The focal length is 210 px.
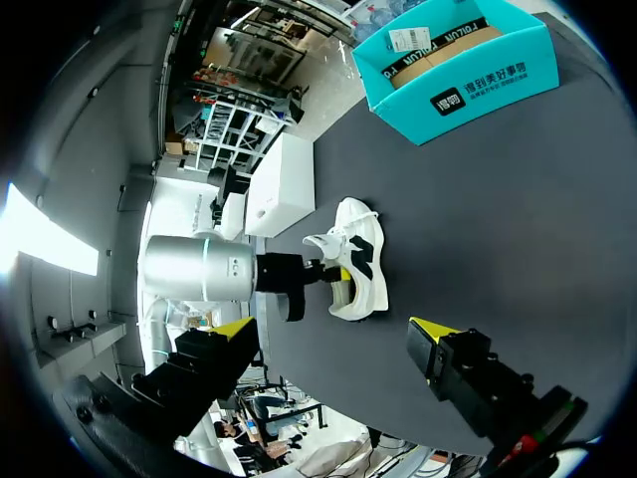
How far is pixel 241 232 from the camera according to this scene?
1624 mm

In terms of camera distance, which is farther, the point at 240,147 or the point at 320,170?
the point at 240,147

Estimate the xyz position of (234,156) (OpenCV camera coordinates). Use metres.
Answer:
(-2.206, -1.961, 3.984)

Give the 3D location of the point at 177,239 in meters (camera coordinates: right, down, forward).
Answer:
(-0.232, -0.008, 0.249)

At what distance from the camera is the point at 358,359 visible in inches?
18.84

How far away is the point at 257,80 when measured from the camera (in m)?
2.611

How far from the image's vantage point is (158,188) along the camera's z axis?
3.517 meters

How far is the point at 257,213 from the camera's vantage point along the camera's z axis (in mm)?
896

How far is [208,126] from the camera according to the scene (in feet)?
9.167

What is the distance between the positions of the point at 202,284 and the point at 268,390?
270.1 centimetres

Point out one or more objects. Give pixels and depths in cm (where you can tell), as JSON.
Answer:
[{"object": "shoe", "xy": [360, 261], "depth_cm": 42.2}, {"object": "teal shoebox", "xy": [468, 84]}]

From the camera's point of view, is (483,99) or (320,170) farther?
(320,170)

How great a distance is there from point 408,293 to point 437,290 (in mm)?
66

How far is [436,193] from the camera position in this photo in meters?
0.368

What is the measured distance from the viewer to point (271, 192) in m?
0.885

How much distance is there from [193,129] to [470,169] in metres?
4.143

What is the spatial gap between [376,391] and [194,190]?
5.322 m

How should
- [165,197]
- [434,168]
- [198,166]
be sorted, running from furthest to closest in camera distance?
[198,166] → [165,197] → [434,168]
